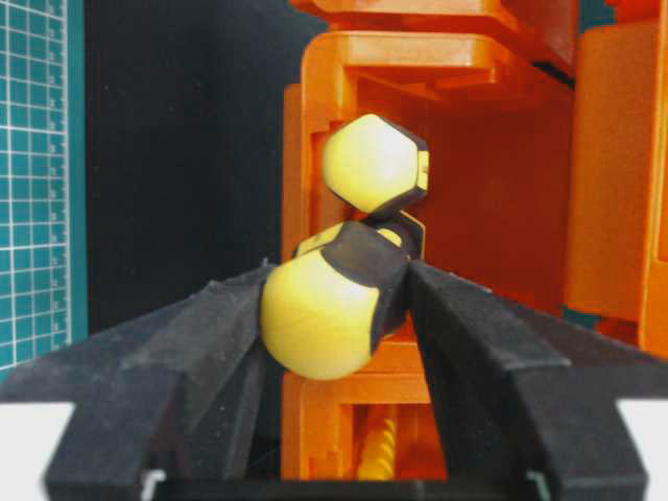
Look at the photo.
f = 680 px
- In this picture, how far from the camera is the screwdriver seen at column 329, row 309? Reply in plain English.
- 14.0 centimeters or so.
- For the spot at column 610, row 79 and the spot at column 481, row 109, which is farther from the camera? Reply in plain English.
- The spot at column 481, row 109 lies farther out.
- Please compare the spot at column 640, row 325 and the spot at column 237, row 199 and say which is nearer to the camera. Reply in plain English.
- The spot at column 640, row 325.
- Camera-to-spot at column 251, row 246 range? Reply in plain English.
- It's 42.4 centimeters away.
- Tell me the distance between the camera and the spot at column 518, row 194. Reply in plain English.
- Looks like 32.6 centimeters.
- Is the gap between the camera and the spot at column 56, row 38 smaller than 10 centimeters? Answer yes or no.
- No.
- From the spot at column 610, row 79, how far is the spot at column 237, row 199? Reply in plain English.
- Somewhere around 25.9 centimeters.
